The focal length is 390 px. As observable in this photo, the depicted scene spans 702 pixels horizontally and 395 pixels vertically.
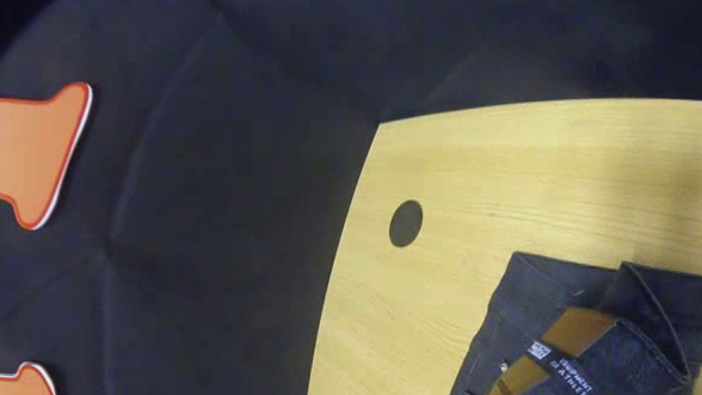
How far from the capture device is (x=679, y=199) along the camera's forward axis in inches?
6.95

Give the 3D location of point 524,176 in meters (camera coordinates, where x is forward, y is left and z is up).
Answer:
(0.299, -0.142, 0.025)

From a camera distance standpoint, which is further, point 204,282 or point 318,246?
point 318,246

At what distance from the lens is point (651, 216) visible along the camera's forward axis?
0.190 m

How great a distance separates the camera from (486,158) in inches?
13.72

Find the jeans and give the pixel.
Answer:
(571, 377)

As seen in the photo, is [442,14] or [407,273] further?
[442,14]

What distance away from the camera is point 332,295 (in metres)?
0.497

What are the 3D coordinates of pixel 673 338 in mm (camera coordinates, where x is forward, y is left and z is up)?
(126, -157, -73)

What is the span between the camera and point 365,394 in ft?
1.215

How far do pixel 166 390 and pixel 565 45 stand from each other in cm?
82.8

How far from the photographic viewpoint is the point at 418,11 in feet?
1.652

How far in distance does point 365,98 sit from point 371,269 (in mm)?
282

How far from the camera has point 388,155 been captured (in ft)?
1.664

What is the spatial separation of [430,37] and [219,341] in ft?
1.803

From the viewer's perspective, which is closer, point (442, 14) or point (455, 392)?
point (455, 392)

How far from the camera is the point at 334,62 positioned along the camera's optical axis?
0.508 m

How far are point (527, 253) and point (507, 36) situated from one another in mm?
474
